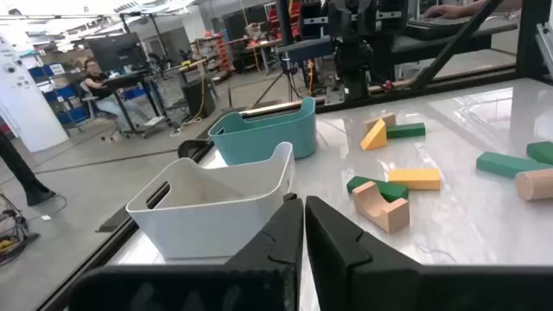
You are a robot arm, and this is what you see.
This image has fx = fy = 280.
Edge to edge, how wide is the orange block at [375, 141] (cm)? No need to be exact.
4
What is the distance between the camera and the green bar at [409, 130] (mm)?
458
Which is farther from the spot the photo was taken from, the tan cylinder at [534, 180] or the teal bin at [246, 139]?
teal bin
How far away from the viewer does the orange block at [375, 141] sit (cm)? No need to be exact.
46
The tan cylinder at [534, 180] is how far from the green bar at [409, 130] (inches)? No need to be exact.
8
